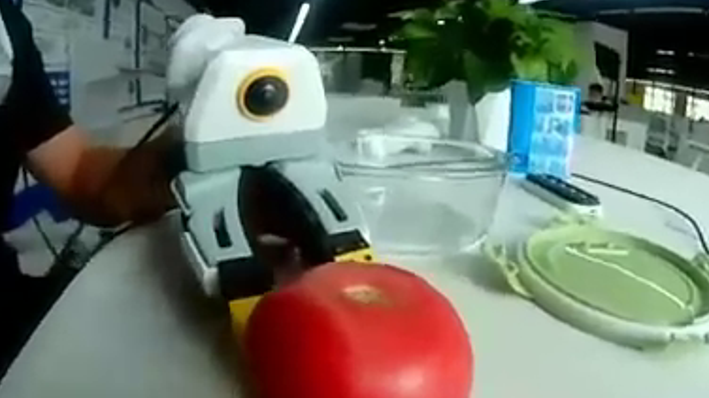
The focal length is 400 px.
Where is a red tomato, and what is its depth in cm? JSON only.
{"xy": [357, 349], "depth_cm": 8.8}
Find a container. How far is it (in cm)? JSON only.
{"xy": [427, 193], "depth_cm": 25.8}
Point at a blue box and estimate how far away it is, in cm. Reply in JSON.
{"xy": [545, 110], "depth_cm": 49.6}
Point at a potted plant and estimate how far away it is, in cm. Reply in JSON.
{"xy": [481, 42], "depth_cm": 59.4}
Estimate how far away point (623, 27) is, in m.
4.484
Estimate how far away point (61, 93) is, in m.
1.671
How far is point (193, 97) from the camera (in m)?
0.174
